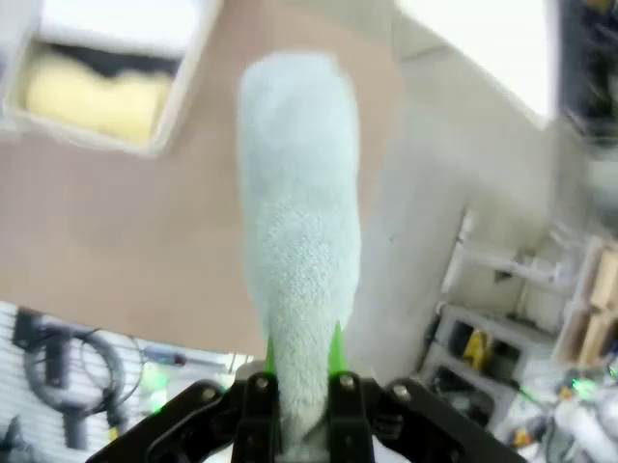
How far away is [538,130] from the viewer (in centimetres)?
224.6

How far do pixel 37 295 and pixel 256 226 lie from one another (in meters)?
0.504

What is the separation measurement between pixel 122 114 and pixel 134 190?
0.453ft

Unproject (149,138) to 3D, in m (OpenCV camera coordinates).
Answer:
(-0.192, -0.121, 0.378)

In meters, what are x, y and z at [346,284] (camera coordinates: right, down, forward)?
(0.014, 0.017, 0.136)

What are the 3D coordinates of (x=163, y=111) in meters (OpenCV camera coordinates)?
(-0.173, -0.152, 0.371)

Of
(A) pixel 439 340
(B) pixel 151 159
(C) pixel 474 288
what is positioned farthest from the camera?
(C) pixel 474 288

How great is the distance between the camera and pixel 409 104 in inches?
67.88

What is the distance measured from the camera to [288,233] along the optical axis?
13.6 cm

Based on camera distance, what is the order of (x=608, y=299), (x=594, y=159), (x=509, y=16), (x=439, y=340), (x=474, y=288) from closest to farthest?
(x=509, y=16) → (x=608, y=299) → (x=439, y=340) → (x=474, y=288) → (x=594, y=159)

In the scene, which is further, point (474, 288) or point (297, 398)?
point (474, 288)

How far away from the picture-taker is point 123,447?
0.071 m

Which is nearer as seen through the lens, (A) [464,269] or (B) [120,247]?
(B) [120,247]

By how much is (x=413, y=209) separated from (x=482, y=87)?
99.2 centimetres

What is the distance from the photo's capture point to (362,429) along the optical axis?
8.2 centimetres

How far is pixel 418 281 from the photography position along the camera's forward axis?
1937 mm

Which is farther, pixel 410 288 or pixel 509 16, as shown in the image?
pixel 410 288

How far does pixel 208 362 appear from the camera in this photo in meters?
0.708

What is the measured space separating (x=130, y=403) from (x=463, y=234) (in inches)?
76.12

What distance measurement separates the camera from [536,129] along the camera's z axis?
223.5cm

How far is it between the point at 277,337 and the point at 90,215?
17.97 inches

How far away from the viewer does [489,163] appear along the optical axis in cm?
203.7

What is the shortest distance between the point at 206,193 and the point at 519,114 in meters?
2.481
